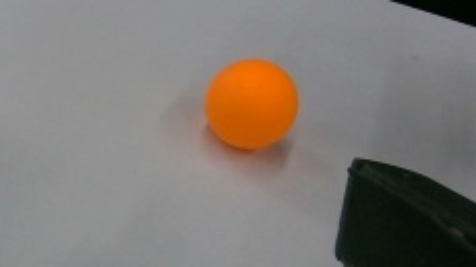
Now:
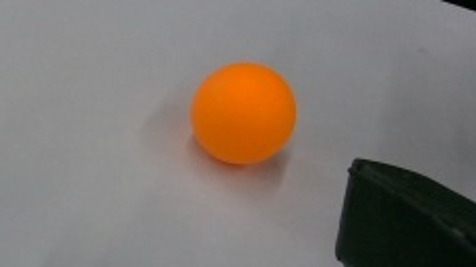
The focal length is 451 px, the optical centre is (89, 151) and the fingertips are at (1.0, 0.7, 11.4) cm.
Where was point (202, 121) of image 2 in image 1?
[215, 110]
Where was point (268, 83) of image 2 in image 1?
[274, 77]
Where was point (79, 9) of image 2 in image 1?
[102, 14]
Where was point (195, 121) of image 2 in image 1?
[209, 110]
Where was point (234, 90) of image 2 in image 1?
[245, 83]
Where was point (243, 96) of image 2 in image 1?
[252, 88]
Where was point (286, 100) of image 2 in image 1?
[290, 93]
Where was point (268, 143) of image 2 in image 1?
[274, 130]
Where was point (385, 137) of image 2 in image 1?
[380, 131]
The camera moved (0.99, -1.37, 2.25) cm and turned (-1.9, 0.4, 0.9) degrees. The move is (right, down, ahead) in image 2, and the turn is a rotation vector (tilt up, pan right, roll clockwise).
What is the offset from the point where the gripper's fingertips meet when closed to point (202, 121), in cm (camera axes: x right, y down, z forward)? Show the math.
Same point in image 1: (215, 110)
Lens distortion: small
Without the rotation = (215, 110) rotated by (1.9, -0.4, -0.9) degrees = (211, 93)
Parallax in y = 93 − 121 = -28 px
Pixels from centre = 93 − 151 = -58 px
Depth = (focal length × move down − pixels from centre × move ahead) ÷ parallax = (451 × (-1.37) − (-58) × 2.25) ÷ (-28) = (-617.87 − (-130.5)) ÷ (-28) = -487.37 ÷ (-28) = 17.4 cm
Right of the camera = (x − centre x) × depth ÷ focal length = (202 − 89) × 17.4 ÷ 451 = 4.4 cm
Down from the camera = (y − centre y) × depth ÷ focal length = (121 − 151) × 17.4 ÷ 451 = -1.2 cm
From the fingertips = (right, down, depth) − fingertips = (4.4, -1.2, 17.4) − (1.0, 0.7, 11.4) = (3.4, -1.9, 6.0) cm
Would closing now pinch that exact spot? no
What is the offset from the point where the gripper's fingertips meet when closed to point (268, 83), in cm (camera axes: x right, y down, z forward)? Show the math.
Same point in image 1: (274, 77)
Lens distortion: small
Without the rotation = (274, 77) rotated by (1.9, -0.4, -0.9) degrees = (270, 59)
Parallax in y = 59 − 83 = -24 px
Pixels from centre = 59 − 151 = -92 px
Depth = (focal length × move down − pixels from centre × move ahead) ÷ parallax = (451 × (-1.37) − (-92) × 2.25) ÷ (-24) = (-617.87 − (-207)) ÷ (-24) = -410.87 ÷ (-24) = 17.1 cm
Right of the camera = (x − centre x) × depth ÷ focal length = (268 − 89) × 17.1 ÷ 451 = 6.8 cm
Down from the camera = (y − centre y) × depth ÷ focal length = (83 − 151) × 17.1 ÷ 451 = -2.6 cm
From the fingertips = (right, down, depth) − fingertips = (6.8, -2.6, 17.1) − (1.0, 0.7, 11.4) = (5.8, -3.3, 5.7) cm
Would closing now pinch that exact spot? no
